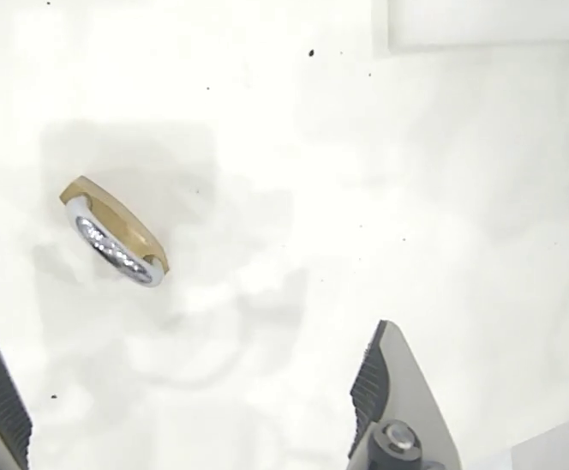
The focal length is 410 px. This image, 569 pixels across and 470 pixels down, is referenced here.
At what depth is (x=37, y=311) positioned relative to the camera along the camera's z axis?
0.159 meters

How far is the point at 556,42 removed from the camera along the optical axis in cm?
21.6

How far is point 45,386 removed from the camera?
166mm

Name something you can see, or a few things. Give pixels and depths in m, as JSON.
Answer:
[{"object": "small padlock", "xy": [116, 239], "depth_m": 0.137}]

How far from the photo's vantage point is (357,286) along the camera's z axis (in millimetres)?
211

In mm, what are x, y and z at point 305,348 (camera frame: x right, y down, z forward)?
(11, 57, 209)

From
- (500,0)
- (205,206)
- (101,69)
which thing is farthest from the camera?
(500,0)

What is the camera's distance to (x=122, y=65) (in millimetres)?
156

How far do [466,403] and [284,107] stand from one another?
20.1 centimetres

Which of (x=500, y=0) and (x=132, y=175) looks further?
(x=500, y=0)

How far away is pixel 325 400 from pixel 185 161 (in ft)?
0.473

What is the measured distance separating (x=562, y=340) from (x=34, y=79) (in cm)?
30.7

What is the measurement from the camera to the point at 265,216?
187 millimetres

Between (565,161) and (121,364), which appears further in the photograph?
(565,161)

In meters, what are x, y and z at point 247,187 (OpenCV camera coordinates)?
(-0.016, -0.020, 0.182)

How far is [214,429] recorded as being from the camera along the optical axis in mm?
203

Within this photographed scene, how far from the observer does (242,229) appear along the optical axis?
0.185 m
